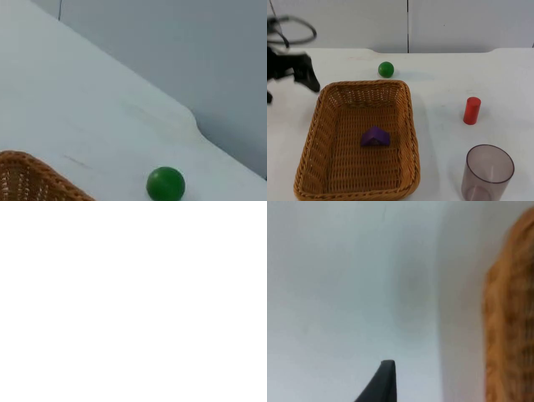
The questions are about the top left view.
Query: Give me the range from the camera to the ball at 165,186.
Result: By my estimate, the ball at 165,186 is 66.4 cm from the camera.
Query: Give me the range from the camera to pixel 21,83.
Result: From the lens, pixel 21,83 is about 81.2 cm away.
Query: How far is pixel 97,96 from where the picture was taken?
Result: From the lens, pixel 97,96 is about 81.7 cm away.
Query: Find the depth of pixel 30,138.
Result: From where the picture was taken, pixel 30,138 is about 72.9 cm away.
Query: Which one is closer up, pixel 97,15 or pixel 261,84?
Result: In the comparison between pixel 97,15 and pixel 261,84, the closer to the camera is pixel 261,84.
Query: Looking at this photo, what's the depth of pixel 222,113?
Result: The camera sees pixel 222,113 at a depth of 79.7 cm.
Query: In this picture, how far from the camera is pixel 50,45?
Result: Pixel 50,45 sits 89.3 cm from the camera.
